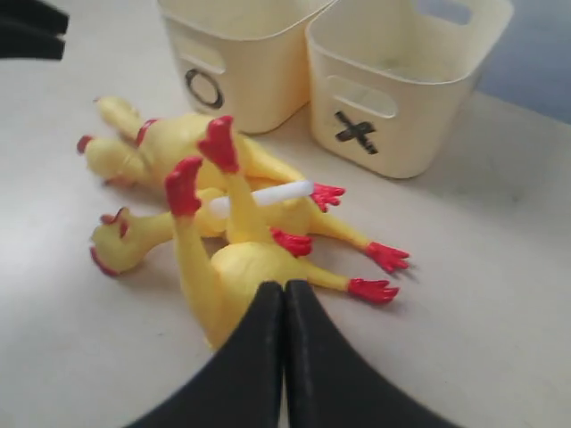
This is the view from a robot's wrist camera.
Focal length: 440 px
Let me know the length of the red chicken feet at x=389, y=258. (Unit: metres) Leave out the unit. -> 0.044
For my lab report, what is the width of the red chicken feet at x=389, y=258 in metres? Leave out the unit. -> 0.022
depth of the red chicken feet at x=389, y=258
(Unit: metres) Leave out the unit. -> 0.435
